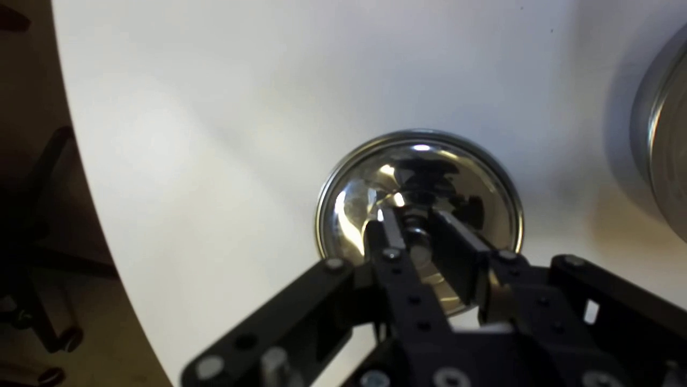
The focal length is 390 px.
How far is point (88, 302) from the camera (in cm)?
122.2
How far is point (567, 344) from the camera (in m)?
0.08
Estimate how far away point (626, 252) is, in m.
0.17
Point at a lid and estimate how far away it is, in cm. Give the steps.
Position in the image: (416, 165)
Opposite edges: (318, 202), (513, 186)
Size in the image = sqrt((513 - 318)**2 + (202 - 186)**2) = 196 px
Physical size ~ 8.6 cm
Depth = focal length * physical size / size in the image = 390 * 8.6 / 196 = 17.1 cm
